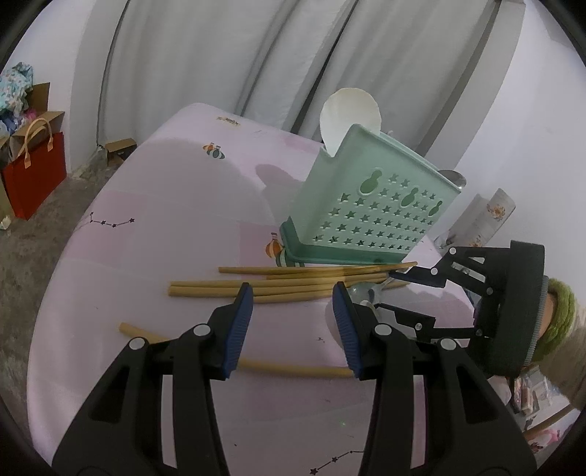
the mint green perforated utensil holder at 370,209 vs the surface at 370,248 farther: The surface at 370,248.
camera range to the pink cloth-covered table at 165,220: 7 inches.
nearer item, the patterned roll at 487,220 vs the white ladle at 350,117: The white ladle.
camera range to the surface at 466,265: 7 inches.
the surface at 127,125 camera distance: 32 inches.
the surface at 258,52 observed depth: 28 inches.
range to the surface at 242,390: 4 inches.
